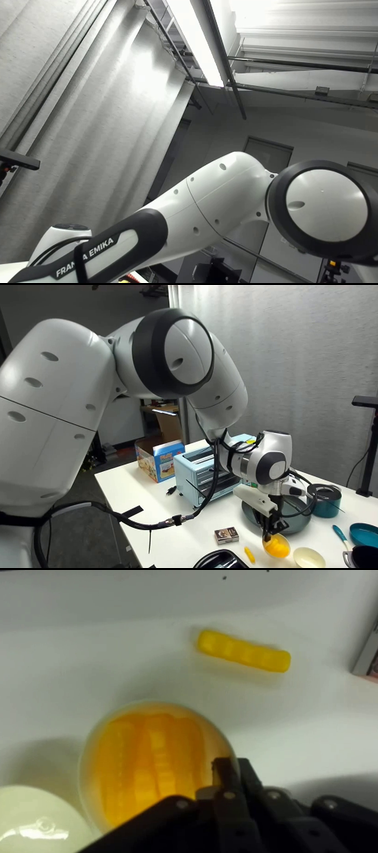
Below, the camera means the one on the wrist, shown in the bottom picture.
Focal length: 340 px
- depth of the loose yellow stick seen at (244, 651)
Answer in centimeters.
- 18.5cm
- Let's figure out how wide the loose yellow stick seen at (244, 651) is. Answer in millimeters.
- 13mm
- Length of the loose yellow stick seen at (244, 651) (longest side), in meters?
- 0.053m
